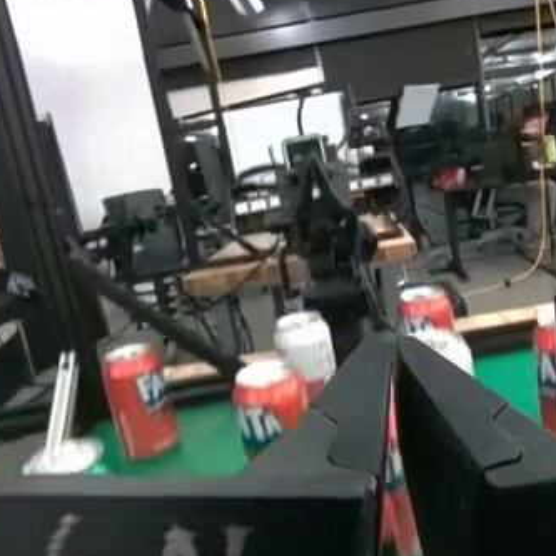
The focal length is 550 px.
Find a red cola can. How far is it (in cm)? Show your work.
Position in the image: (426, 308)
Edges: (399, 310), (452, 306)
Apparent span = sqrt((452 - 399)**2 + (310 - 306)**2) = 53 px
Real span ~ 4.6 cm
Depth = focal length * real span / apparent span = 550 * 4.6 / 53 = 47.7 cm
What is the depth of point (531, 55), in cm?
331.1
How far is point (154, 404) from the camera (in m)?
0.522
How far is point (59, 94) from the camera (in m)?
2.067
